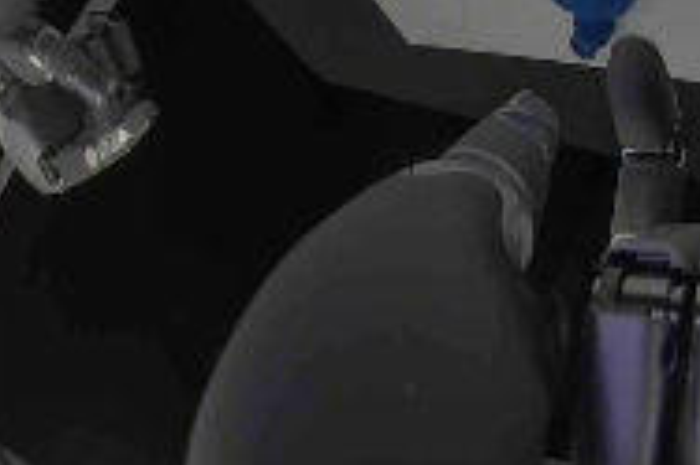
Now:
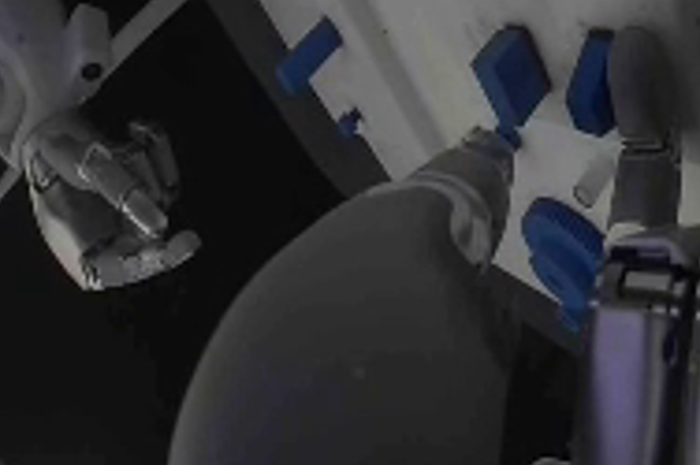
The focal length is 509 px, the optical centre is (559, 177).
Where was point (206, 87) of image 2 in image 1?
[182, 35]
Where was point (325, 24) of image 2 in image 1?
out of view
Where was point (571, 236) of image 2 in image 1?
out of view
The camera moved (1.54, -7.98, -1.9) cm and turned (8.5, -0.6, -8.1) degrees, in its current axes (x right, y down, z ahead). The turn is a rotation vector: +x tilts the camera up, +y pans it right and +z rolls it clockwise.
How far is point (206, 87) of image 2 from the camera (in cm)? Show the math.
In image 1: (182, 35)
Lens distortion: too large to triangulate
Estimated depth ≈ 128.7 cm
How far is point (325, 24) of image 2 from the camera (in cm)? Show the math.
In image 1: out of view, so can't triangulate
Estimated depth ≈ 25.5 cm
